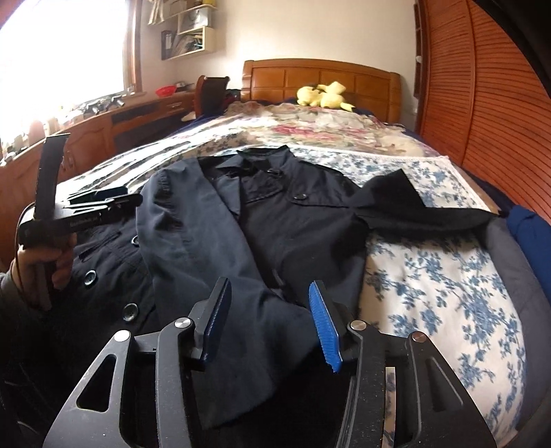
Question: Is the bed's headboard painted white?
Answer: No, it's brown wood.

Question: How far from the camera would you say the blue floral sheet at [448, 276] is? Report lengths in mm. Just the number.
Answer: 223

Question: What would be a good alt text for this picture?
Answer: A gripper reaches toward dark clothes spread over a bed with floral bedding in a sunlit bedroom.

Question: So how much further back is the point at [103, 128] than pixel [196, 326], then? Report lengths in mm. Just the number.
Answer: 841

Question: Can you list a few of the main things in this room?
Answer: Bed, dark clothing, yellow plush toy, wall shelf, window

